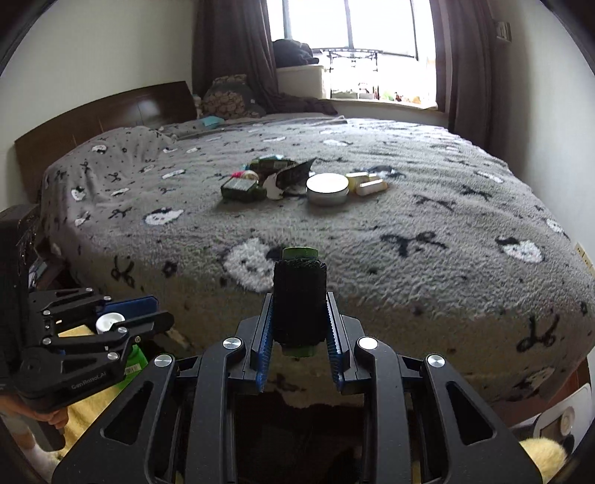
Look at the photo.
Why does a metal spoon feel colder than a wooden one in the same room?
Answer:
Metal conducts heat away from your hand faster than wood does.
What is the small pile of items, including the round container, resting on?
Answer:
The bed
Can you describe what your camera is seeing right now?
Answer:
A bedroom with a small pile of items on a bed with a patterned grey cover, a bright window behind it, and black grippers in the foreground, one holding a dark object with green ends.
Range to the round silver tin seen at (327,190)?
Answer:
34.3cm
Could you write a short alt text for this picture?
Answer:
A robot gripper faces a bed in a curtained bedroom.
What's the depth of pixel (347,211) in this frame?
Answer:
32.8cm
